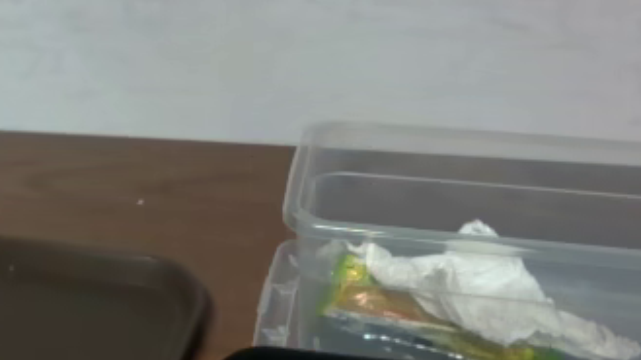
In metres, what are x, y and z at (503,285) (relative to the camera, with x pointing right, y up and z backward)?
(0.094, -0.055, -0.338)

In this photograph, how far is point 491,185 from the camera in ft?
1.31

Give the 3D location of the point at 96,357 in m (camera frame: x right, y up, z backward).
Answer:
(-0.125, -0.099, -0.336)

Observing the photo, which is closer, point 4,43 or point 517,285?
point 517,285

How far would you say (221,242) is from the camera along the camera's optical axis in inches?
17.98

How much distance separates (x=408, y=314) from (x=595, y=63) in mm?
357

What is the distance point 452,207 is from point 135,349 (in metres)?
0.21

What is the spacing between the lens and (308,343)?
0.36 meters

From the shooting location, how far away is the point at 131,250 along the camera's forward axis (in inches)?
17.31

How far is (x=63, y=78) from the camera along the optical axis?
59.6 centimetres

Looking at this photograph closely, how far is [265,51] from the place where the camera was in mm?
587

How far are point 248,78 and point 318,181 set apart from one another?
0.761 ft

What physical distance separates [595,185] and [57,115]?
481 millimetres

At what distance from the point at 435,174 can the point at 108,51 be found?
34.9 centimetres

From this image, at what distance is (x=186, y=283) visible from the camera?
0.39 m

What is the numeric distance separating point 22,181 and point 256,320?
0.893 feet

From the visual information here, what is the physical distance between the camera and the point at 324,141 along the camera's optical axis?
1.307 ft

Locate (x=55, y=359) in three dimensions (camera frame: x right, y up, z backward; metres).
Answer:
(-0.147, -0.100, -0.331)

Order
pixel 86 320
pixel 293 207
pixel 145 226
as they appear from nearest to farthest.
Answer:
pixel 293 207 → pixel 86 320 → pixel 145 226

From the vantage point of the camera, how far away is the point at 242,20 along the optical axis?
575 mm

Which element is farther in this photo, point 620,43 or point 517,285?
point 620,43

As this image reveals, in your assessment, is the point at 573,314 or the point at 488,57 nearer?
the point at 573,314

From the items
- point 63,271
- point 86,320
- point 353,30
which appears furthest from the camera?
point 353,30
